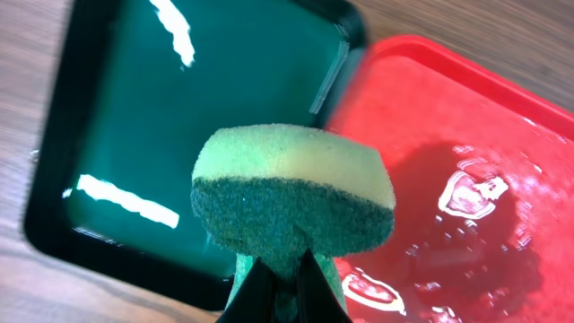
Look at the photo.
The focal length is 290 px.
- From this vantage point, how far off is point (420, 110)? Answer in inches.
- about 9.8 in
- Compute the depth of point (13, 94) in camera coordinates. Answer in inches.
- about 9.3 in
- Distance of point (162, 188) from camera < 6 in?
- nope
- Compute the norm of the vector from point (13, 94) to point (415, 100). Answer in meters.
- about 0.332 m
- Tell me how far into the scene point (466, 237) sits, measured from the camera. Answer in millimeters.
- about 285 mm
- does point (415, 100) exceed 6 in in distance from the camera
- yep
